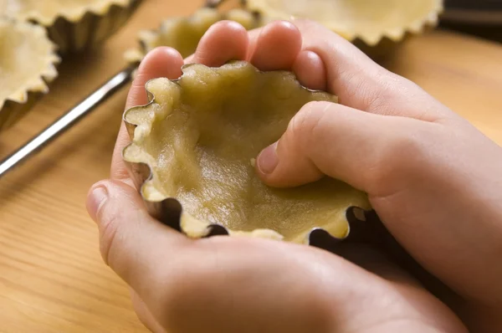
Prompt: The dough-lined tin at (222, 153) is less than 200 mm from camera, true? (Y/N)
Response: N

Prompt: Find the depth of the surface at (449, 210).
Response: 241 mm

Prompt: The surface at (282, 33) vs the surface at (108, 229): is the first one nearer the camera? (Y/N)
Response: N

Prompt: What depth does the camera see the surface at (365, 125) at?
Response: 246 mm

